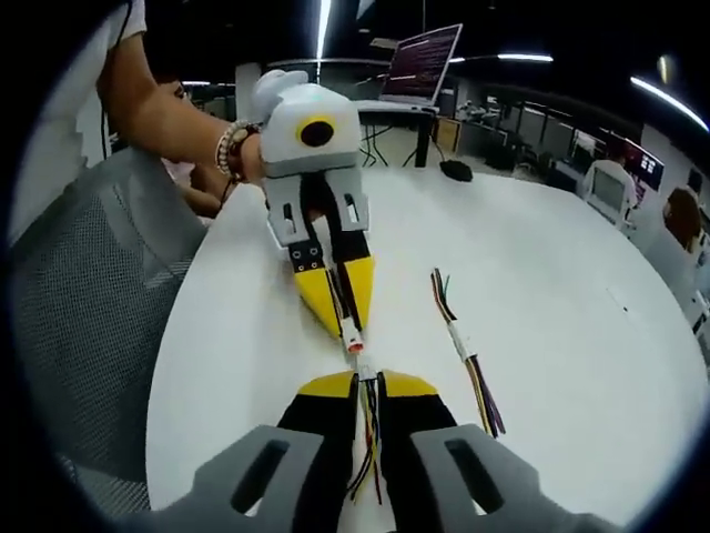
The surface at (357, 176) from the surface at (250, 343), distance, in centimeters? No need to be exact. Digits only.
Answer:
16
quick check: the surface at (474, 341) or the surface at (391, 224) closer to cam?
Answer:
surface at (474, 341)
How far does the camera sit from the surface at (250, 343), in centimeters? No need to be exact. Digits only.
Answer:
16
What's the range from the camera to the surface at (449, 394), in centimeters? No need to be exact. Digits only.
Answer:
14
